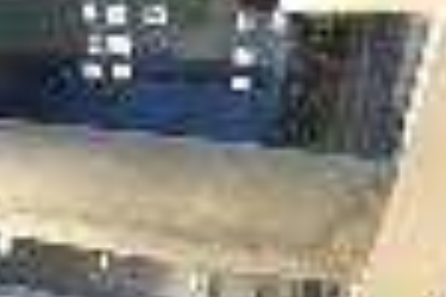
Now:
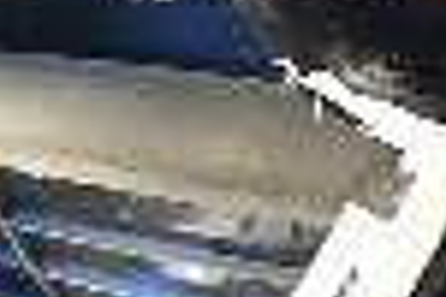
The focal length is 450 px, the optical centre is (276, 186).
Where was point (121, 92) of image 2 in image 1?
[94, 151]
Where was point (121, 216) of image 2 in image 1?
[92, 282]
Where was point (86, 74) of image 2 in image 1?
[58, 136]
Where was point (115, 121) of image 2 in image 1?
[96, 182]
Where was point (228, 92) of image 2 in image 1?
[200, 151]
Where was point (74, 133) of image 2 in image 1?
[46, 189]
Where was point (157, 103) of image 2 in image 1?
[136, 165]
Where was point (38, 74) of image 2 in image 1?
[20, 139]
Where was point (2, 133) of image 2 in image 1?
out of view
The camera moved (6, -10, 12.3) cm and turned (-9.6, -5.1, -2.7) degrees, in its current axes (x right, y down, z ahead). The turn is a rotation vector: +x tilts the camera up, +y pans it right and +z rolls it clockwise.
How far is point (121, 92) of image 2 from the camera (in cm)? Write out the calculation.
Same point in image 1: (94, 151)
Lens distortion: too large to triangulate
Estimated depth ≈ 181.5 cm
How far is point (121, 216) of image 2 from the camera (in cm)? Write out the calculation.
Same point in image 1: (92, 282)
Lens distortion: too large to triangulate
Estimated depth ≈ 364.5 cm
